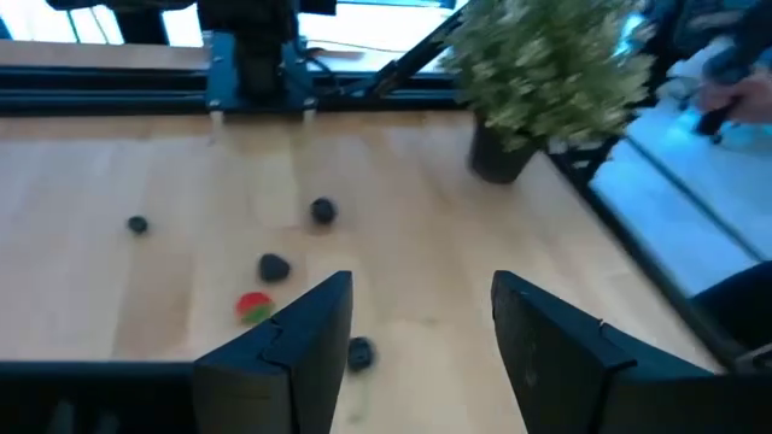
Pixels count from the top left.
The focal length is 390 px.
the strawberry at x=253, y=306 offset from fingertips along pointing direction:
15.9 centimeters.
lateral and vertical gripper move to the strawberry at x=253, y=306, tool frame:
Left 11.4 centimeters and down 10.7 centimeters.
